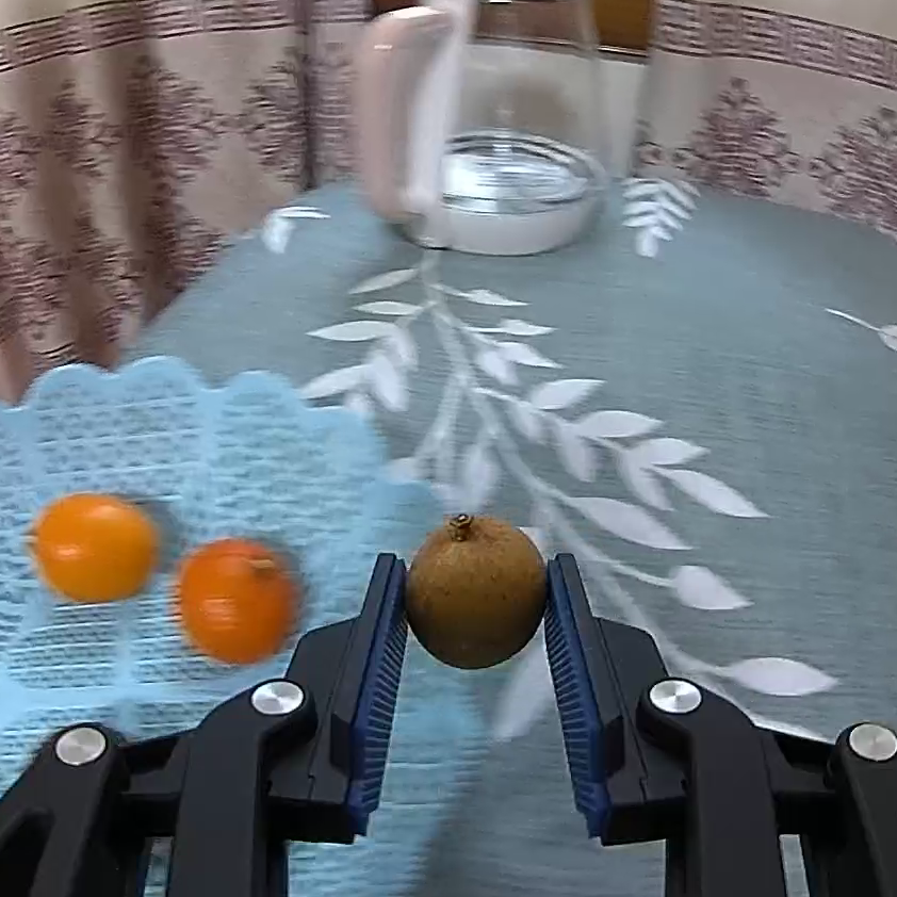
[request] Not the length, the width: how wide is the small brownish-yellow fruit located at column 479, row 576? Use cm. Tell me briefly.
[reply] Edge to edge, the small brownish-yellow fruit located at column 479, row 576 spans 2.5 centimetres.
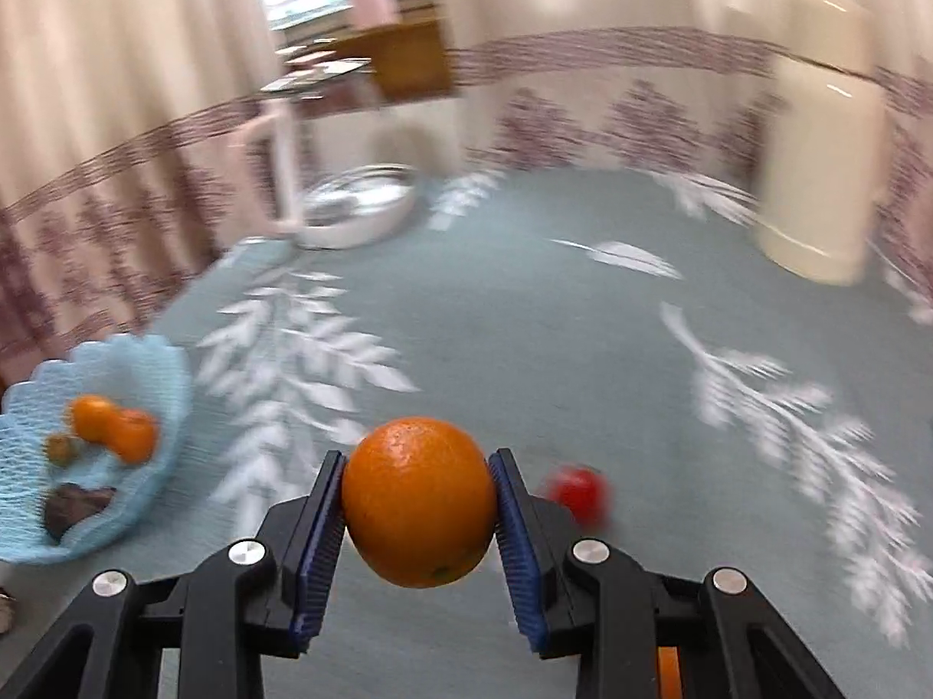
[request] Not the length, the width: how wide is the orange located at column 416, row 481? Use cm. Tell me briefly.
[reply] Edge to edge, the orange located at column 416, row 481 spans 3.3 centimetres.
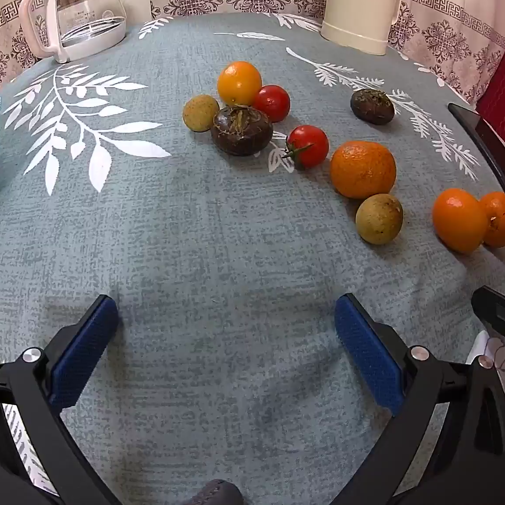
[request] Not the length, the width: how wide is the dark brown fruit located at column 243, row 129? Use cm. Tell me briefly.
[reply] Edge to edge, the dark brown fruit located at column 243, row 129 spans 3.8 centimetres.
